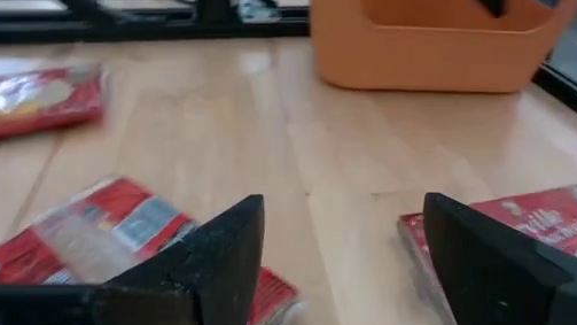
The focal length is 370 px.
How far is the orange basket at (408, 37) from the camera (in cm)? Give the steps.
True size ≈ 24.4 cm
Opposite edges: (310, 12), (569, 21)
Size in pixels = √((569 − 310)² + (21 − 12)²) = 259 px
Distance = focal length × true size ÷ size in pixels = 370 × 24.4 ÷ 259 = 34.9 cm
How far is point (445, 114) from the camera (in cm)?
36.2
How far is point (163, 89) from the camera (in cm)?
37.3
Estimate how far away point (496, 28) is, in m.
0.480
